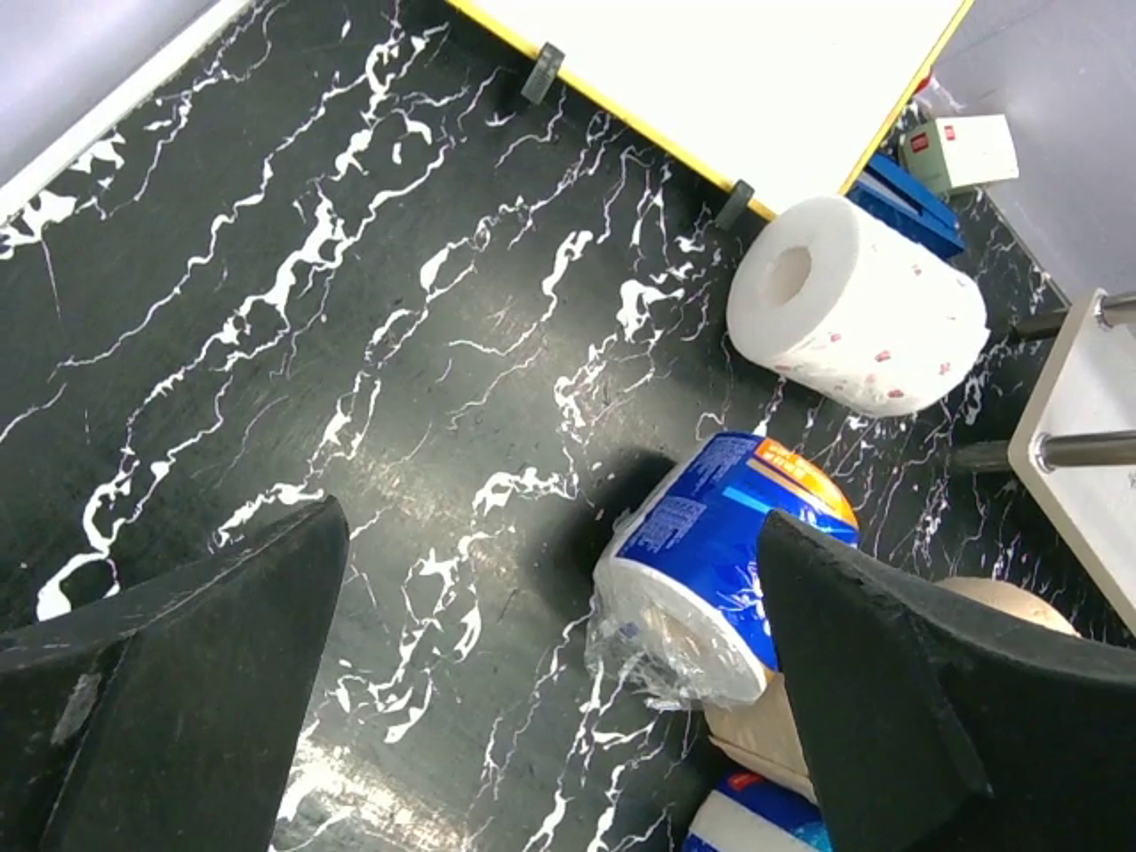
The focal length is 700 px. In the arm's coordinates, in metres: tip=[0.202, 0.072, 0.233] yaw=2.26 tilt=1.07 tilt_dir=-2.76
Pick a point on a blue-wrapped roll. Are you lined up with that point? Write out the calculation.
Blue-wrapped roll: at (702, 568)
Spot straight below the gripper: (335, 516)
Gap right in the image ≈ 0.150 m
Gap up in the image ≈ -0.024 m
Image right, in the arm's axes = (cos(yaw), sin(yaw)) = (cos(2.26), sin(2.26)) = (-0.636, 0.772)
Image up, in the arm's axes = (-sin(yaw), cos(yaw)) = (-0.772, -0.636)
Move = gap right * image right + gap up * image up = 0.150 * (-0.636, 0.772) + (-0.024) * (-0.772, -0.636) = (-0.077, 0.131) m
Target = tip + move = (0.202, 0.072) + (-0.077, 0.131) = (0.125, 0.203) m
Length of the move = sqrt((-0.077)^2 + 0.131^2) = 0.152 m
Lined up (within 0.02 m)? 0.152 >= 0.02, so no
